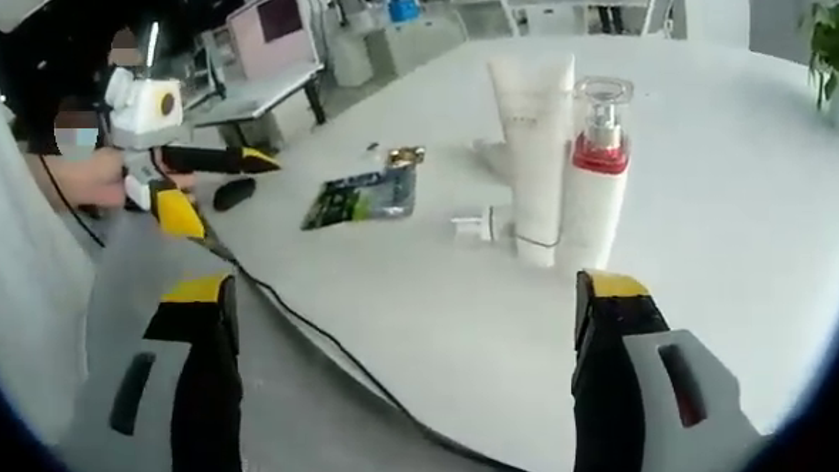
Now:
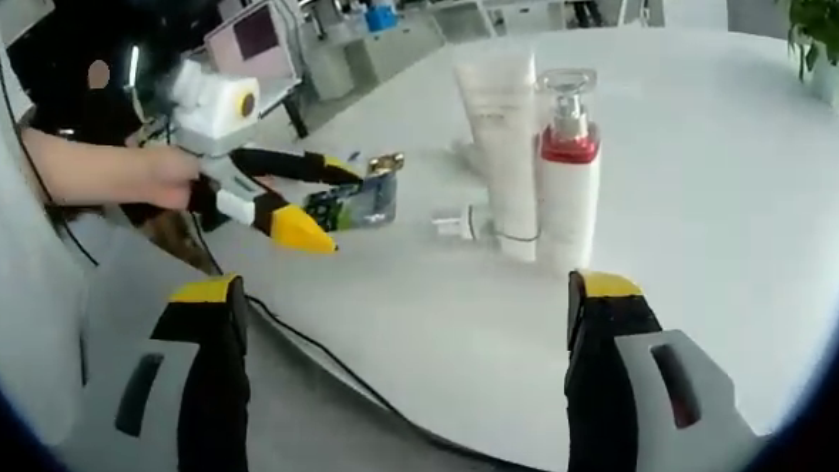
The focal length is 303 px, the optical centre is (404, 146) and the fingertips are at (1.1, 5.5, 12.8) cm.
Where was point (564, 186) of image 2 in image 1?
[592, 194]
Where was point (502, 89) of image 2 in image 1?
[538, 93]
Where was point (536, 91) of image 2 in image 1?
[573, 98]
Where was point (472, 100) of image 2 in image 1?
[506, 103]
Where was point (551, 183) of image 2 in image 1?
[579, 190]
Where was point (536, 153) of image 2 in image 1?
[567, 159]
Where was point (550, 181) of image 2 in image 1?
[577, 189]
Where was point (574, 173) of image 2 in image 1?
[603, 182]
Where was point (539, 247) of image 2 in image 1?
[558, 252]
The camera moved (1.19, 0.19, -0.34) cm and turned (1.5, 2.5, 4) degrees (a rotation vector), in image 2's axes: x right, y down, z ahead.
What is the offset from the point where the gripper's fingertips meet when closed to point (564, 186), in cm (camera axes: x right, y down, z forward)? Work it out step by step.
In image 1: (592, 194)
Lens distortion: too large to triangulate
Depth: about 17.4 cm
Right of the camera: about 10.3 cm
Down from the camera: about 2.5 cm
Offset = (right, down, depth) - fingertips = (10.3, 2.5, 17.4) - (1.1, 5.5, 12.8) = (9.2, -3.0, 4.6) cm
Would closing now pinch that exact spot? no
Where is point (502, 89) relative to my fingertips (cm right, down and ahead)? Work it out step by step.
In image 1: (538, 93)
Lens distortion: too large to triangulate
Depth: about 18.3 cm
Right of the camera: about 6.2 cm
Down from the camera: about -3.7 cm
Offset = (right, down, depth) - fingertips = (6.2, -3.7, 18.3) - (1.1, 5.5, 12.8) = (5.1, -9.2, 5.5) cm
Would closing now pinch that exact spot? no
